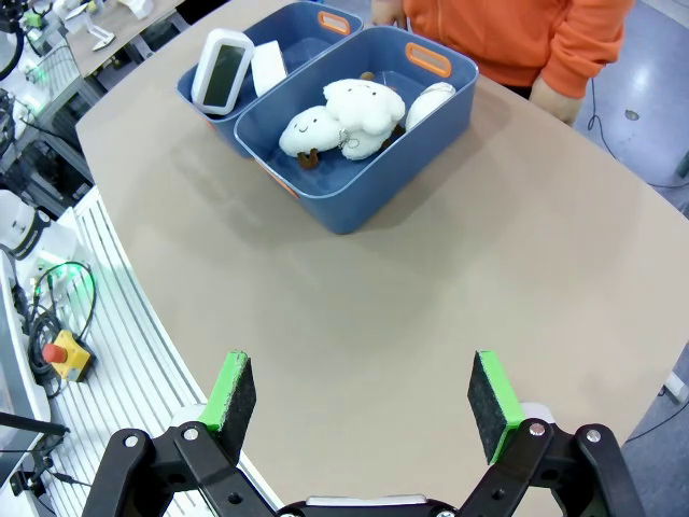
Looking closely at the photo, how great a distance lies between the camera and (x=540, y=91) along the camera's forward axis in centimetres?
55.8

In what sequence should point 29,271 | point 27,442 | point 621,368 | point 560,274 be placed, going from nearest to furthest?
point 621,368, point 560,274, point 27,442, point 29,271

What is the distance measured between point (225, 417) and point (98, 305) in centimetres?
79.0

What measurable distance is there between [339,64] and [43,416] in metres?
0.859

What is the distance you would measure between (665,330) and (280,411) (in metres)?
0.454

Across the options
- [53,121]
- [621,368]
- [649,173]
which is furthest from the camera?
[53,121]

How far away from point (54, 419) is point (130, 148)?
1.990ft

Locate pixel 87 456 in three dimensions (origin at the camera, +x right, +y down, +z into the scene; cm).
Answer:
(-50.8, 37.6, 58.8)

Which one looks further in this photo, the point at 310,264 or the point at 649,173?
the point at 649,173

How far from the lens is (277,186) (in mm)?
531

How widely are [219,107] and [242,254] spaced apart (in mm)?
258

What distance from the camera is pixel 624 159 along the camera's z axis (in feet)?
4.508

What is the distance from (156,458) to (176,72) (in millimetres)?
880

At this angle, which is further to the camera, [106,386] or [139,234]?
[106,386]

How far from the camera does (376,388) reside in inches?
15.53

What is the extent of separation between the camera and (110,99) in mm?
786

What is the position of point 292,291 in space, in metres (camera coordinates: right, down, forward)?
(-0.063, 0.030, 0.461)

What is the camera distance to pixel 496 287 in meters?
0.409

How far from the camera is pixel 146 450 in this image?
8.5cm

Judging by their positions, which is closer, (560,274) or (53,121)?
(560,274)

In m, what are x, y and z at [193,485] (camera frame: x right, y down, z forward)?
(-0.043, 0.061, 0.092)

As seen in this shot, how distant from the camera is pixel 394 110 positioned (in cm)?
44.5

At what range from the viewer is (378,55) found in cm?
54.1
